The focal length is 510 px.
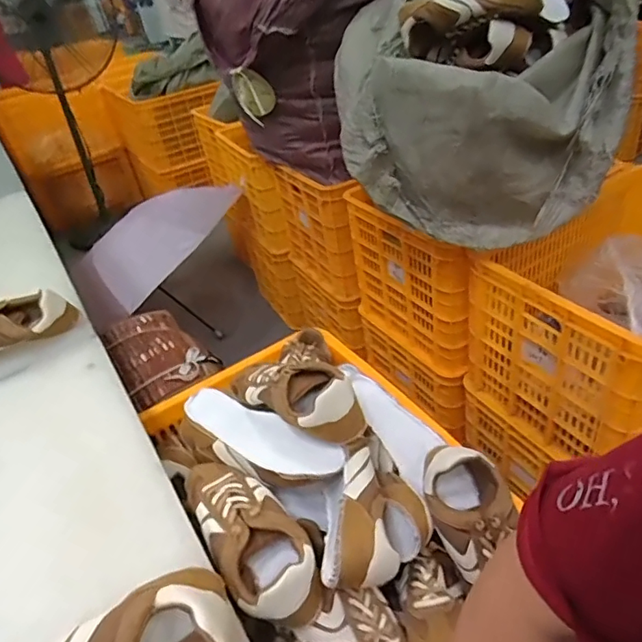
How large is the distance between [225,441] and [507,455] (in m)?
0.76

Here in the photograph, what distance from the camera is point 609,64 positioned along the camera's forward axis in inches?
32.12

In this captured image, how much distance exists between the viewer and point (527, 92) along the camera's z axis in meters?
0.76

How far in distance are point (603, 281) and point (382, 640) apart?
0.66m

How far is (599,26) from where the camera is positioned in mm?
834

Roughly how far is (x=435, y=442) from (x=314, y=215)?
36.22 inches

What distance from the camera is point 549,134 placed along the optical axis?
2.636 feet

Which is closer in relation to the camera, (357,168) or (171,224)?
(357,168)

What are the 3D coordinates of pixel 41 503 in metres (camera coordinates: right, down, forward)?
(-0.308, 0.201, 0.594)

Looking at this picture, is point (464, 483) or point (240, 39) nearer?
point (464, 483)

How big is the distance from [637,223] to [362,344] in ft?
2.71

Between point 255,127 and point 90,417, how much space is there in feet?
3.37

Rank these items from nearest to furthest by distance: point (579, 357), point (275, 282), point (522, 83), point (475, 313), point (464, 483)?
1. point (464, 483)
2. point (522, 83)
3. point (579, 357)
4. point (475, 313)
5. point (275, 282)

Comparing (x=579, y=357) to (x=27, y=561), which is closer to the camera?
(x=27, y=561)

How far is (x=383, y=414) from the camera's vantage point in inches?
29.17

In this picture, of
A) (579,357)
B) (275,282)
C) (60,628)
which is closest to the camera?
(60,628)

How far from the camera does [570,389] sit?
0.92 meters

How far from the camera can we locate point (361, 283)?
1.43 m

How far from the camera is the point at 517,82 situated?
0.74 metres

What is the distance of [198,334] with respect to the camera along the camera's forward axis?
6.714ft

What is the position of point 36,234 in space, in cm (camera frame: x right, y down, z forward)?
(-79.4, -24.6, 147.6)

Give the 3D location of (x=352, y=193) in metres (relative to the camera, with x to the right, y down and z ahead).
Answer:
(0.080, -0.320, 1.259)

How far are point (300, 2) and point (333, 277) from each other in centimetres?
73.9
